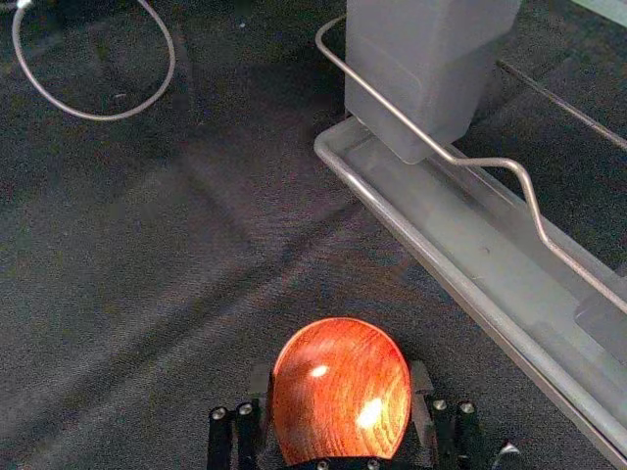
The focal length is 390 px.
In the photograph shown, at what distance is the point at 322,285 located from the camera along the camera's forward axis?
0.741 ft

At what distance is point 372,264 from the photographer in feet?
0.751

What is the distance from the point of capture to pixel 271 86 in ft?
0.983

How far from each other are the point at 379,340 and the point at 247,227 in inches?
4.85

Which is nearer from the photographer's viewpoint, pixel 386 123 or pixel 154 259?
pixel 386 123

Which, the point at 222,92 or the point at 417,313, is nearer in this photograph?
the point at 417,313

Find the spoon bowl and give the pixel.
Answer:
(343, 382)

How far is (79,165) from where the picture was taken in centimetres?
28.5

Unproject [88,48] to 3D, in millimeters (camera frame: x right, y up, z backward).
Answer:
(-198, 166, -338)

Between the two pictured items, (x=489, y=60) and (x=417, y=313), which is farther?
(x=417, y=313)

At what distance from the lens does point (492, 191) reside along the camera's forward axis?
0.234 m

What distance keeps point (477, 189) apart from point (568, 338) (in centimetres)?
9.5

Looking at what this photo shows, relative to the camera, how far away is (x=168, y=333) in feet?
0.727

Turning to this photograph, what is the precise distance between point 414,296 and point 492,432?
0.075 metres

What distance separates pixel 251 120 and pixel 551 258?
0.216 metres

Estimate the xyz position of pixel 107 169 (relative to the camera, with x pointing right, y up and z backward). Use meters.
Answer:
(-0.151, 0.048, -0.281)

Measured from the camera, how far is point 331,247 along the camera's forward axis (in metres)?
0.237

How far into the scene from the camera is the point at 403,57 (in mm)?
166
